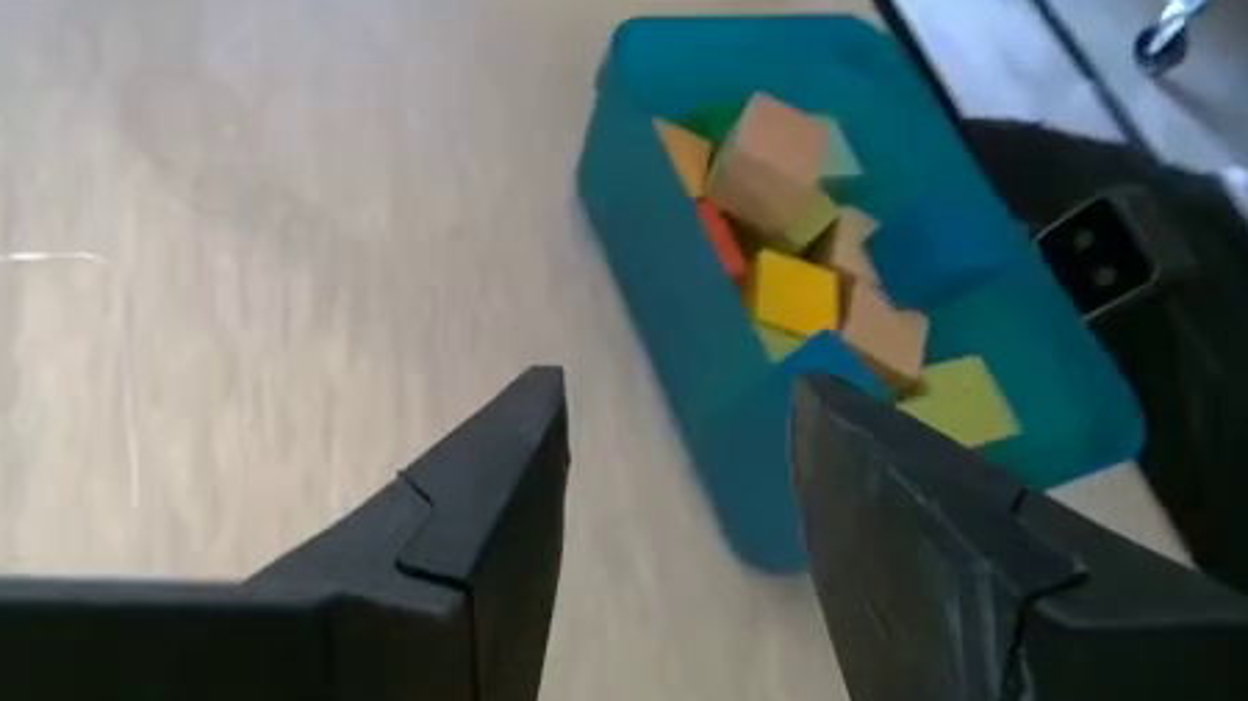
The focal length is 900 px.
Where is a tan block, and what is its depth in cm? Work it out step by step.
Location: (880, 331)
Edge pixels: (846, 317), (921, 359)
Size in pixels = √((921 - 846)² + (359 - 317)²) = 86 px
Actual size ≈ 3.0 cm
Depth = focal length × actual size / size in pixels = 900 × 3.0 / 86 = 31.4 cm
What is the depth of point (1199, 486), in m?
0.375
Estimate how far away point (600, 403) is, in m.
0.301
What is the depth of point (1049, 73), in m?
2.105
